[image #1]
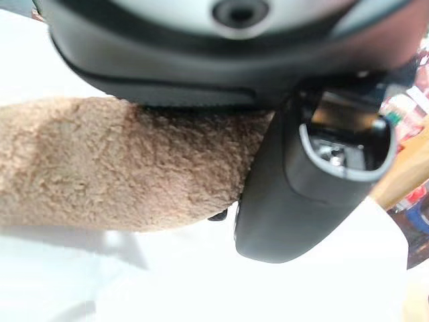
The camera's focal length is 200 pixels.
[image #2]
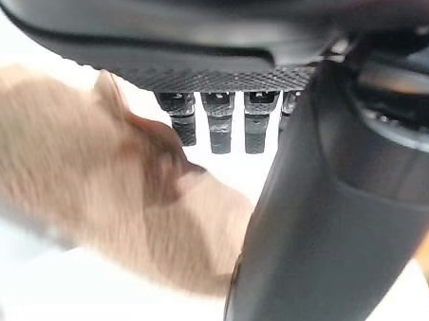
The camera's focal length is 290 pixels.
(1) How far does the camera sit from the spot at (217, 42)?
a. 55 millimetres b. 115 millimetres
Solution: a
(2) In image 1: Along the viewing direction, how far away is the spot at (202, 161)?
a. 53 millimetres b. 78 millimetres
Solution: b
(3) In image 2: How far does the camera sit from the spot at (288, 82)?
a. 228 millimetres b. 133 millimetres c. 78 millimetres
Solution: c
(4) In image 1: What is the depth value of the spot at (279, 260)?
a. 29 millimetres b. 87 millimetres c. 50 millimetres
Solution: b
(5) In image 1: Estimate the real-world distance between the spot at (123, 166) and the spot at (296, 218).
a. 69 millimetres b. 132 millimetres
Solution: a
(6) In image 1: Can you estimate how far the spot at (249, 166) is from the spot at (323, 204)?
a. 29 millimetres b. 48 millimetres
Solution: a
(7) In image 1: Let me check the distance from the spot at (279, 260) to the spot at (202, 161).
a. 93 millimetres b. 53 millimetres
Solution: b
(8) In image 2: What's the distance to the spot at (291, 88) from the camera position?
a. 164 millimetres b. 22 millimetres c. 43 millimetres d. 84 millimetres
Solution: d
